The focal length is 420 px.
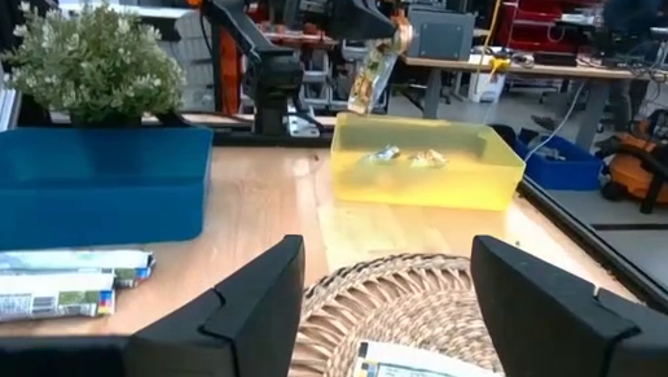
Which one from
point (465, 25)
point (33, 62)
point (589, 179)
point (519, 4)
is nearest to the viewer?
point (33, 62)

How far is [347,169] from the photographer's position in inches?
20.90

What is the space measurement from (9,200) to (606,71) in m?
2.891

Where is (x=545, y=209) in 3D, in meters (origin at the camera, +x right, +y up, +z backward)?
(0.282, -0.028, -0.546)

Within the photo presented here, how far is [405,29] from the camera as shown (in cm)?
49.0

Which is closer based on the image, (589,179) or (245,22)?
(245,22)

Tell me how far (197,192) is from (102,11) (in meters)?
0.277

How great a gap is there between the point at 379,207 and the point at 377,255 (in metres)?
0.107

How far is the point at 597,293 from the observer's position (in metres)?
0.071

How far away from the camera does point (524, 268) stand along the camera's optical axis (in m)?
0.082

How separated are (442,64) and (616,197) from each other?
1.440 m

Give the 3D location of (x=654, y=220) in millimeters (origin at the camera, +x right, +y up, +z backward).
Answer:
(1844, -187, -2323)

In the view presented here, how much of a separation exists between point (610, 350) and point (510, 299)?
0.027 m

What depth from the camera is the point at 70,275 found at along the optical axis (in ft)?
1.136

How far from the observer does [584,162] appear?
258.2cm

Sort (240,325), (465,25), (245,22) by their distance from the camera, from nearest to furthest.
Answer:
(240,325) → (245,22) → (465,25)

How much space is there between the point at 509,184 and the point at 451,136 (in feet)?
0.598

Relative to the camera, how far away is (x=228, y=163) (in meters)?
0.642

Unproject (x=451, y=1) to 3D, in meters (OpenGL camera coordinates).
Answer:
(1.199, 1.911, -4.180)

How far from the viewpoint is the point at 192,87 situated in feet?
9.105

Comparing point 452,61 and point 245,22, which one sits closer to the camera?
point 245,22

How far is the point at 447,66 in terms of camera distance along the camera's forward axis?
224.7 centimetres

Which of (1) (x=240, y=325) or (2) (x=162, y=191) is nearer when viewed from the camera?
(1) (x=240, y=325)
